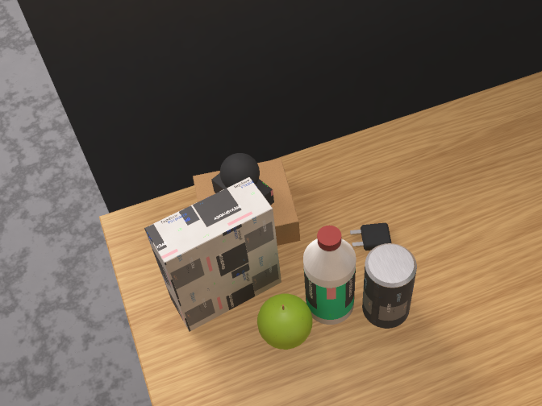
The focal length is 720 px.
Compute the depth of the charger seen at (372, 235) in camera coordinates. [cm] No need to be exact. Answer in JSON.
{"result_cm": 107}

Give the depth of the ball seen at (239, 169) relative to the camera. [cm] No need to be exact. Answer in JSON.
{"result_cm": 100}

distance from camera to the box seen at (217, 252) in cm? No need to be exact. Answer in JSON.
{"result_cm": 91}

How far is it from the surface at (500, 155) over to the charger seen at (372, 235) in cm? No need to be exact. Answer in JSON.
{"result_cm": 27}

